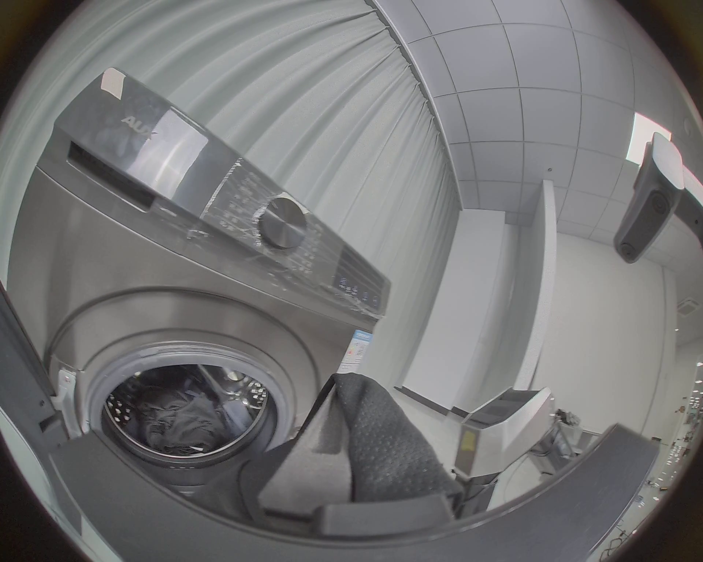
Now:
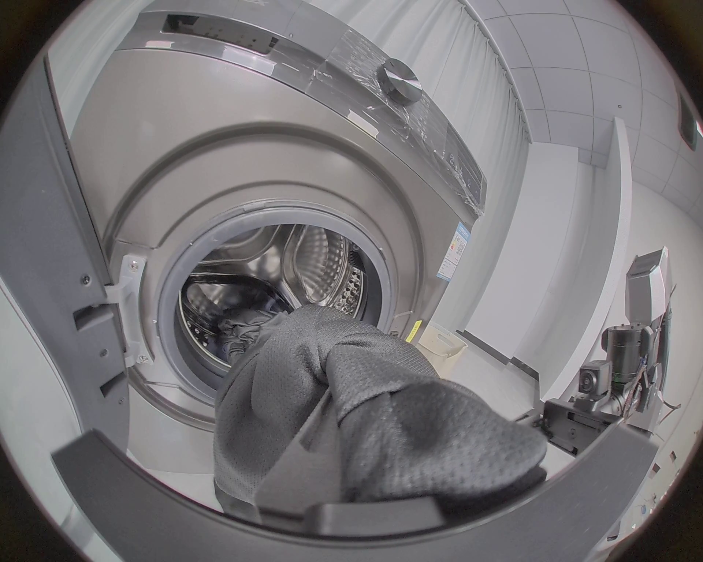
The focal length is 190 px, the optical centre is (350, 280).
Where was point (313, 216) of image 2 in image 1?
[199, 357]
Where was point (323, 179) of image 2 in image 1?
[207, 325]
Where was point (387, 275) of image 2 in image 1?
[279, 389]
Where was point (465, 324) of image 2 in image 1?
[402, 381]
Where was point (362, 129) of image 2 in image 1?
[239, 281]
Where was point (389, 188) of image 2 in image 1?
[273, 323]
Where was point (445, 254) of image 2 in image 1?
[342, 359]
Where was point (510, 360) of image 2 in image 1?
[450, 410]
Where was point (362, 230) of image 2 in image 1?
[247, 361]
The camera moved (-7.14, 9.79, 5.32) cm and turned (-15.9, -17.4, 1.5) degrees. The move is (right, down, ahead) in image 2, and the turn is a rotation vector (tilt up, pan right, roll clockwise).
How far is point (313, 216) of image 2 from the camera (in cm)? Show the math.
Same point in image 1: (199, 357)
Lens distortion: too large to triangulate
Depth ≈ 17.9 cm
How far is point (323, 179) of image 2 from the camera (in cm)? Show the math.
Same point in image 1: (207, 325)
Lens distortion: too large to triangulate
Depth ≈ 17.4 cm
